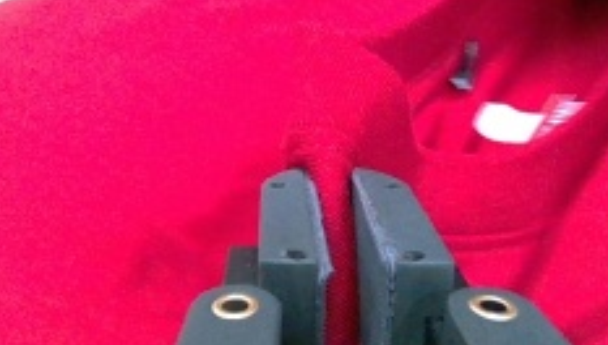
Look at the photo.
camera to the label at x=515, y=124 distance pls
20.1 cm

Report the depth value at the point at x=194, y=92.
19.6 cm

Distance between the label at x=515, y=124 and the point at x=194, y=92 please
11.2 cm

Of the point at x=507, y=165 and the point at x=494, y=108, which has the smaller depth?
the point at x=507, y=165

